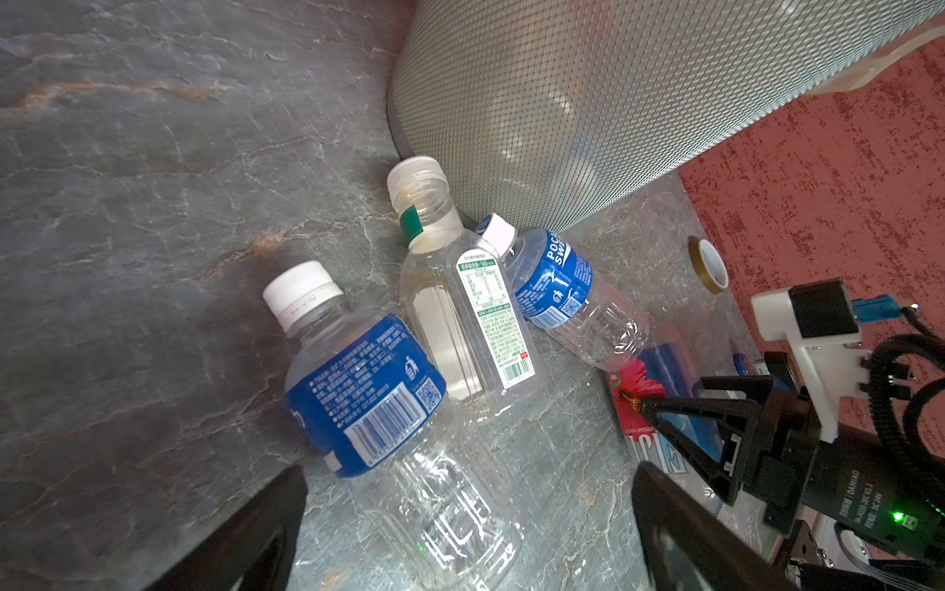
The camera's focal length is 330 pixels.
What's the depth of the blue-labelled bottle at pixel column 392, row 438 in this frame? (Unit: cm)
~13.8 centimeters
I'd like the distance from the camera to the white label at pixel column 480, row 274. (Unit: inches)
~7.8 inches
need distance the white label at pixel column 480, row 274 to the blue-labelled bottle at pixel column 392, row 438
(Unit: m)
~0.098 meters
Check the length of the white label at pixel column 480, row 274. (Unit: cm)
~7.7 centimeters
